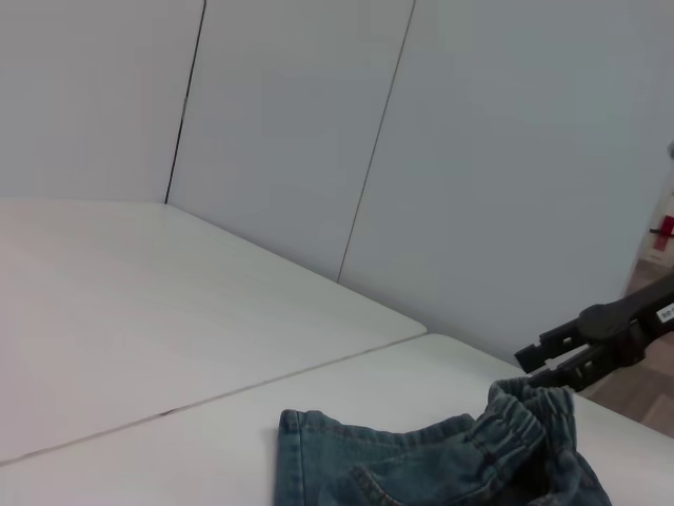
> How far away from the viewer does the shorts at x=532, y=413 sit?
A) 18.4 inches
B) 52.9 inches
C) 31.2 inches
A
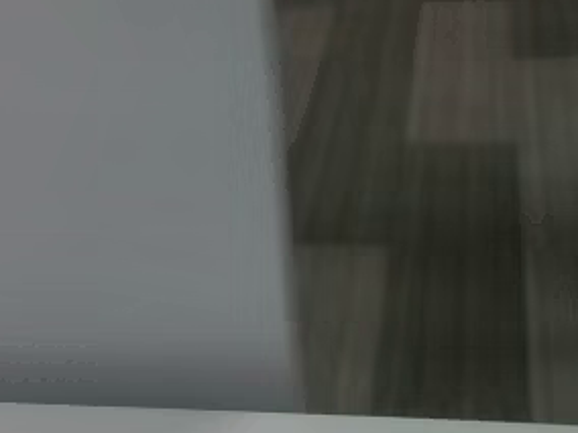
> How far away from the viewer does the surface at x=434, y=186 sit?
A) 694.4 inches
B) 182.8 inches
C) 356.3 inches
D) 93.8 inches
D
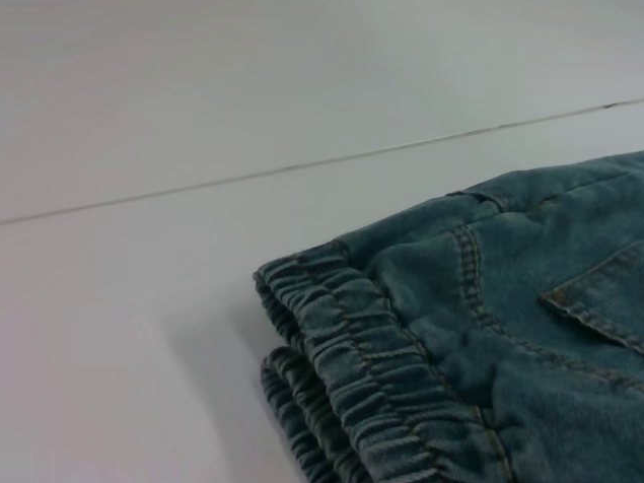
> How far away from the viewer does the surface at x=517, y=327 sit?
A) 19.9 inches
B) 11.2 inches
C) 35.3 inches
D) 62.6 inches
B
